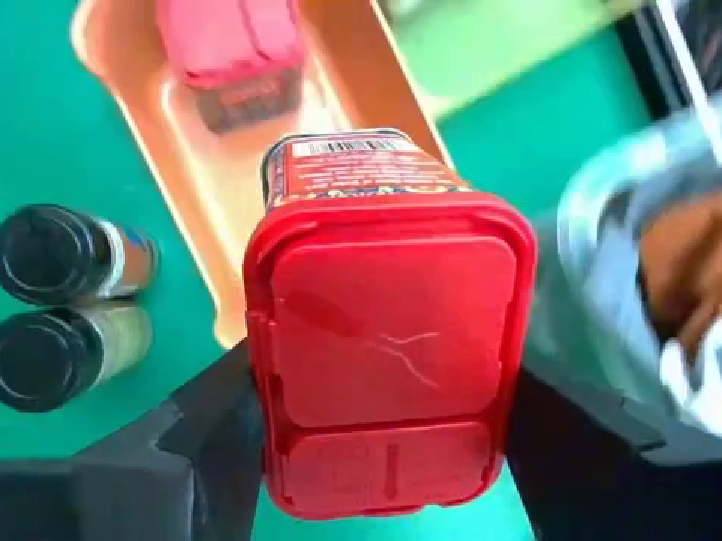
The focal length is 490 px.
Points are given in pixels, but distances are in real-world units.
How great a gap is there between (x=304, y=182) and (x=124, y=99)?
0.708 ft

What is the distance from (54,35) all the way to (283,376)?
1.100 feet

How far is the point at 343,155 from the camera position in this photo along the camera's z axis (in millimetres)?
105

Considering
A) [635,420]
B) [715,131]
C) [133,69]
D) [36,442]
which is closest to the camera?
[635,420]

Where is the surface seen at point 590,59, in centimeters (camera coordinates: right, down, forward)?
(15.9, -14.7, 34.9)

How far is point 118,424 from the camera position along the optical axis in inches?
12.31

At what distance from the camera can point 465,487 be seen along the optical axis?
92 mm

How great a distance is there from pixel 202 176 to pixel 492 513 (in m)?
0.308

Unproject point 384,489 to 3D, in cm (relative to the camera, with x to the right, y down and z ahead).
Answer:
(0.4, 4.0, 9.0)

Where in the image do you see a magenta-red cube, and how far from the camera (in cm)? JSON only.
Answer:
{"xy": [384, 350], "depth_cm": 7.8}

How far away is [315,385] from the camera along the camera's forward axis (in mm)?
79

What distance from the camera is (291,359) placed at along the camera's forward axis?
0.077 m

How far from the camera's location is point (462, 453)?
89 mm

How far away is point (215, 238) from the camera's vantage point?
0.302m

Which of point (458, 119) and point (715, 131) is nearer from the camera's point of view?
point (715, 131)

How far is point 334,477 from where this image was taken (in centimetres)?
8.7

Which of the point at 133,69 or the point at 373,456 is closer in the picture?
the point at 373,456

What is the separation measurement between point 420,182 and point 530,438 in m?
0.046
